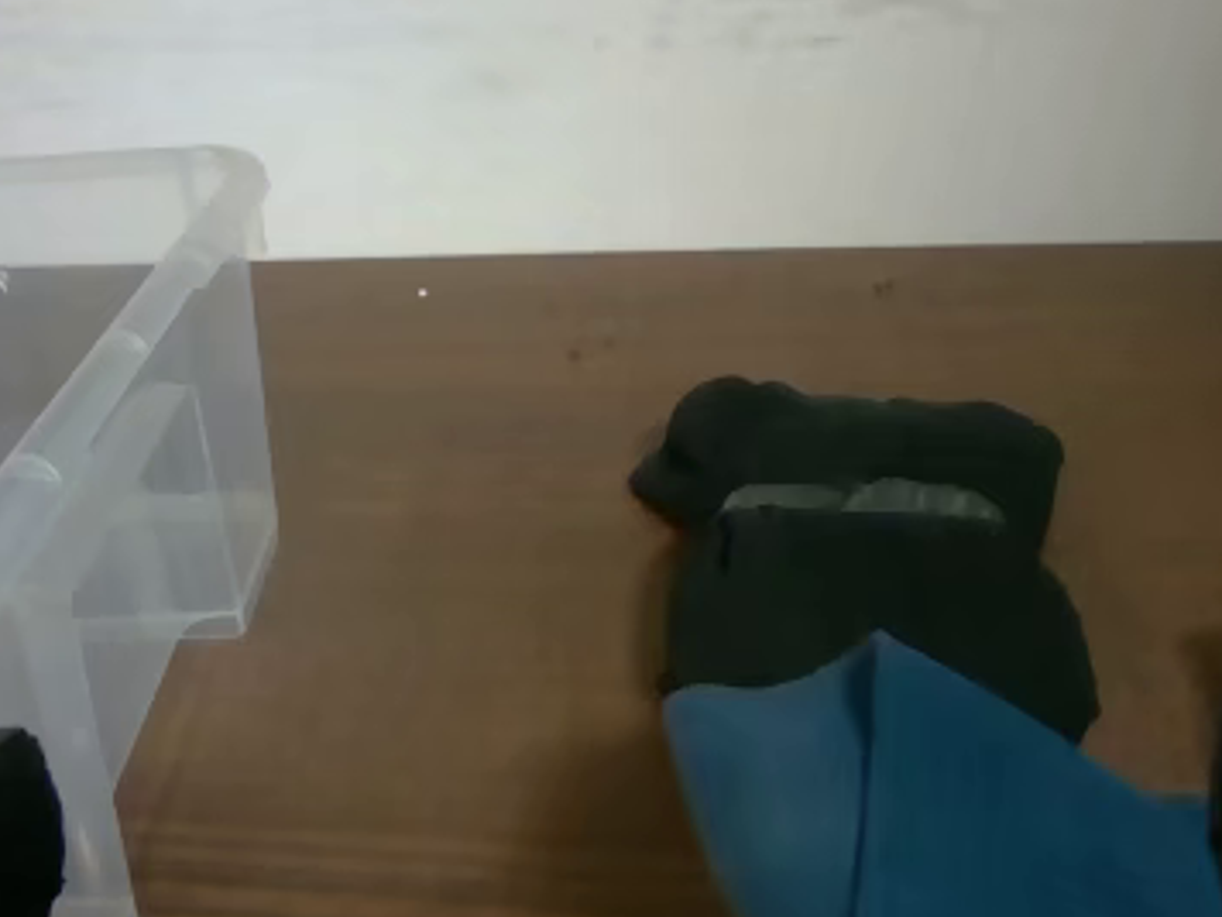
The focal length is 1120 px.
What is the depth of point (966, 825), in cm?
20.5
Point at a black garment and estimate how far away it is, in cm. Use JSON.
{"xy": [756, 434], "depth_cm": 40.4}
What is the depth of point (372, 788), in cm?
31.1
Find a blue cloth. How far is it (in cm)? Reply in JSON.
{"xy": [949, 863], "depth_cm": 20.0}
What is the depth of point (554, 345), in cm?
53.4
